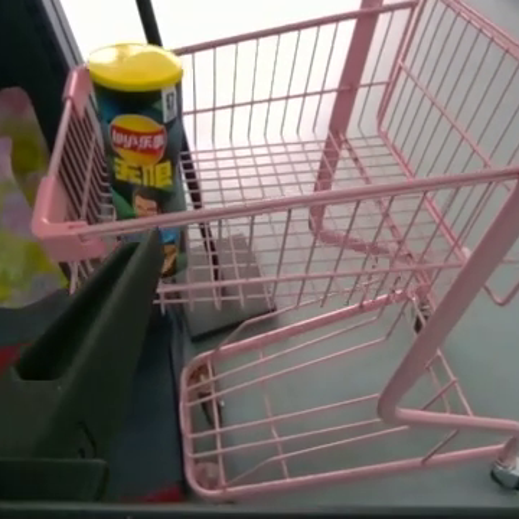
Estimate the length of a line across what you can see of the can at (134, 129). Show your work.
Physical span ≈ 6.0 cm
Opposite edges: (103, 134), (181, 122)
Apparent span = √((181 - 103)² + (134 - 122)²) = 79 px
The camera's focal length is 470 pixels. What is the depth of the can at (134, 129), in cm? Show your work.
Depth = focal length × physical span / apparent span = 470 × 6.0 / 79 = 35.7 cm
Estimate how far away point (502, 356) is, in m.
1.130
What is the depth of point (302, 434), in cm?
94.4
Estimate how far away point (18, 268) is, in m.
0.553
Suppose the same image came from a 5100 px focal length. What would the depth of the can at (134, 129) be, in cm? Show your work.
Depth = focal length × physical span / apparent span = 5100 × 6.0 / 79 = 387.3 cm
